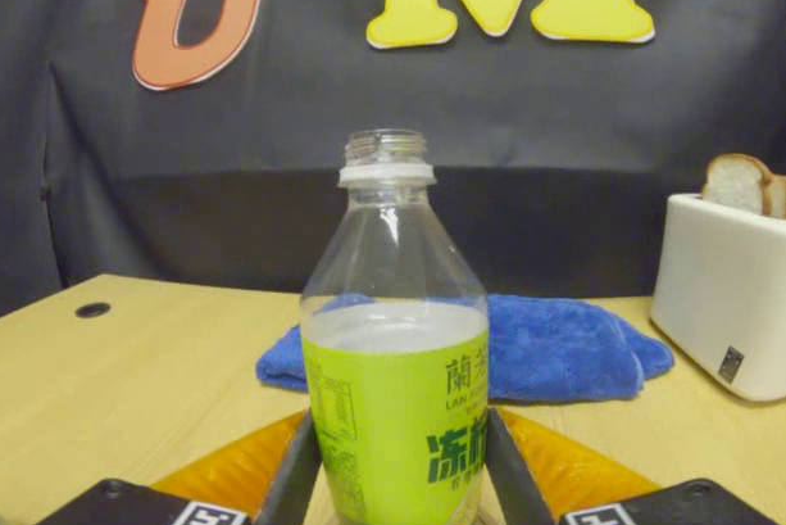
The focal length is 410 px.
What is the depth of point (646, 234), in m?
0.422
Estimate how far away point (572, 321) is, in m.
0.362
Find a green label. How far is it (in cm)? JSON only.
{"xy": [396, 402], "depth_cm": 10.1}
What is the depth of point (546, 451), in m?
0.100
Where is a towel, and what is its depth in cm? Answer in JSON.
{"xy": [573, 354], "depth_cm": 30.2}
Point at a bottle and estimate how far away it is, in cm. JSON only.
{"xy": [396, 322], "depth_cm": 10.5}
